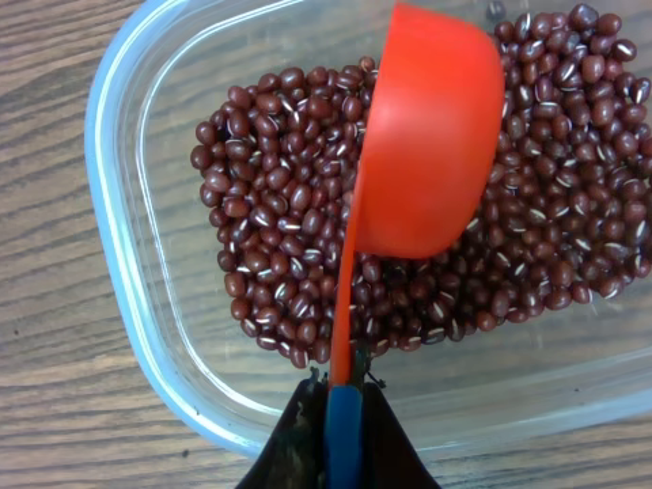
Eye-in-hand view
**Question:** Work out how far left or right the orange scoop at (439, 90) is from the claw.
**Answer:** right 0.020 m

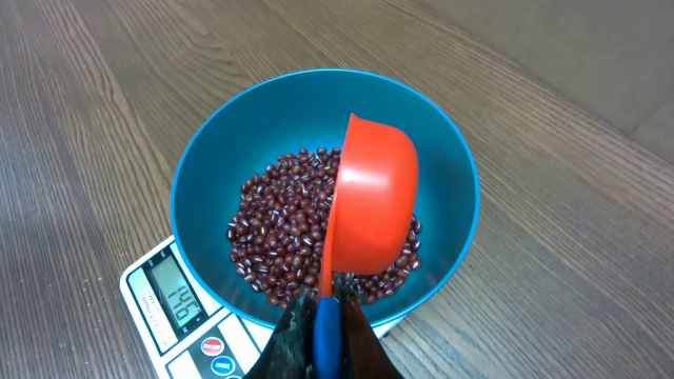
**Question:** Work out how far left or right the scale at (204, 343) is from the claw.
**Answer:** left 0.086 m

